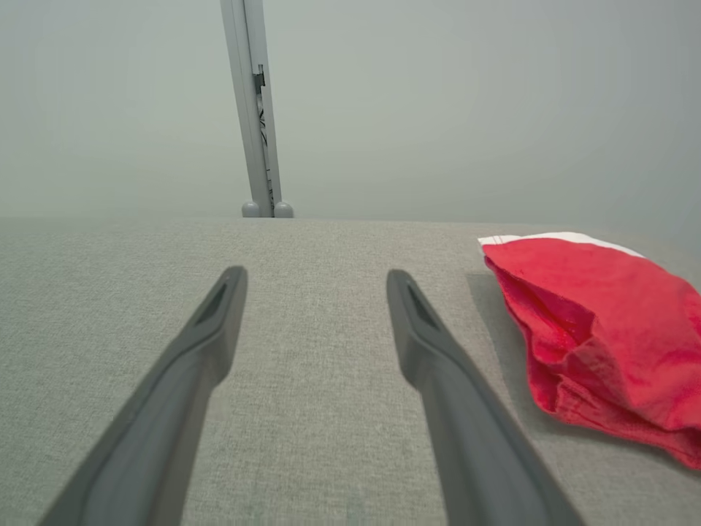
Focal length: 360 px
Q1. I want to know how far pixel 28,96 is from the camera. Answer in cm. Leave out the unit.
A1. 61.1

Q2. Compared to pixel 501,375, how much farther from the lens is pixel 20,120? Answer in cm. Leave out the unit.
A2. 40.6

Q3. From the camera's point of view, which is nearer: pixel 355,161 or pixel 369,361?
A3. pixel 369,361

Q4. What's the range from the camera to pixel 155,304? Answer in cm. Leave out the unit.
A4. 27.7

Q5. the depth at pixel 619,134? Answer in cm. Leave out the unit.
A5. 60.9

